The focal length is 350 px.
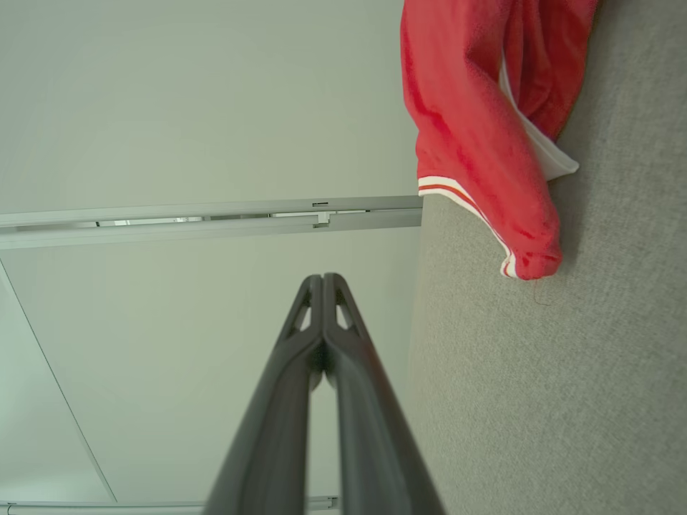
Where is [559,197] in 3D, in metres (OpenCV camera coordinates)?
(0.101, -0.028, 0.172)

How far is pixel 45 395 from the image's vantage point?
2.297 ft

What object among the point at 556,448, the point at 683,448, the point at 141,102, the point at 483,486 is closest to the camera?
the point at 683,448

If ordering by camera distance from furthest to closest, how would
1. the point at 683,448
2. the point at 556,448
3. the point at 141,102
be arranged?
the point at 141,102
the point at 556,448
the point at 683,448

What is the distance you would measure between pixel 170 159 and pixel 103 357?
0.445m

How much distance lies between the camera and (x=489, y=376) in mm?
243

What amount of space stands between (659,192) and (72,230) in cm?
73.3

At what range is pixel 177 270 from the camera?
2.054 ft

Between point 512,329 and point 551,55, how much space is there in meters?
0.142

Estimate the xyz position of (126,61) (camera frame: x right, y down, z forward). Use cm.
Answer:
(-32.3, -29.3, 49.0)

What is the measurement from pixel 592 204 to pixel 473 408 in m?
0.175

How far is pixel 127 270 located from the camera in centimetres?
61.5

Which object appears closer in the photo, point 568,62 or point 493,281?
point 568,62

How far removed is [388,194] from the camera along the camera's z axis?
2.004 ft

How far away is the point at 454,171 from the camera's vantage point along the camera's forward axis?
0.211 meters

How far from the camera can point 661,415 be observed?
0.134 m

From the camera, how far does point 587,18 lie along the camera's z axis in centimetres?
14.0

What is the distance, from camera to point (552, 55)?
0.151 m

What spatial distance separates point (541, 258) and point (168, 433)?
2.880ft

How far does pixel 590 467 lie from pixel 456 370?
12.6cm

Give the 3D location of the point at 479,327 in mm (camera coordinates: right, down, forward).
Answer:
(93, 48, 249)

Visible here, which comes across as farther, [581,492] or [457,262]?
[457,262]

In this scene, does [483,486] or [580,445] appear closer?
[580,445]
